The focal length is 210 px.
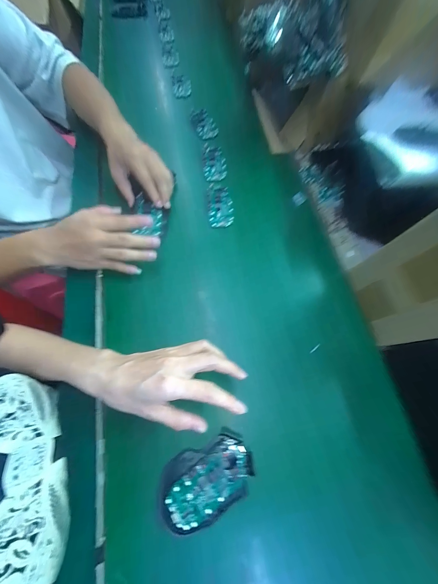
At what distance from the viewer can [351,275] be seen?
1.121 feet

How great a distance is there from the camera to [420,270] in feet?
0.778

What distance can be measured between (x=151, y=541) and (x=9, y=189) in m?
0.636

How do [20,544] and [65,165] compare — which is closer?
[20,544]

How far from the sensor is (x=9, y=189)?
40.1cm

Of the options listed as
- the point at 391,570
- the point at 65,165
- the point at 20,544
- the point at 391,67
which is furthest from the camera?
the point at 65,165

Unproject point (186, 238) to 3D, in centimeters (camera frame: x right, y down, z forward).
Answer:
(-7.5, -12.2, 47.2)

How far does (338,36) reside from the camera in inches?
12.77

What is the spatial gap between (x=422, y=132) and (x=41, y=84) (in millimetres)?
652

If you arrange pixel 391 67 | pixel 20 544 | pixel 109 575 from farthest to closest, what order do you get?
pixel 391 67
pixel 109 575
pixel 20 544

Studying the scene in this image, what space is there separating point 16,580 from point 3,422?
0.106 meters

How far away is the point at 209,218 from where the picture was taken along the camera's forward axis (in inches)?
15.14

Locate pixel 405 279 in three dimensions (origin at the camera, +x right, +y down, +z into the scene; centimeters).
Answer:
(22.8, -1.5, 25.4)

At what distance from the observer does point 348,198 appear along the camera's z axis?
397mm

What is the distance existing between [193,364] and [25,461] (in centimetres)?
16.8

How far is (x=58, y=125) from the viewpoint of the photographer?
48.5 cm

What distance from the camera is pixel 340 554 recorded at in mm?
252

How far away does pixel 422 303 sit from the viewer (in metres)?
0.238

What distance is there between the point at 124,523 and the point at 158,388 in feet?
0.867

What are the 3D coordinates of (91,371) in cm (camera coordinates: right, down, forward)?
(-13.2, 8.2, 21.5)

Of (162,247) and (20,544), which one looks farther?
(162,247)

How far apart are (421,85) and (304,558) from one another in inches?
28.00

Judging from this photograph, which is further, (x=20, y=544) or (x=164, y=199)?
(x=164, y=199)
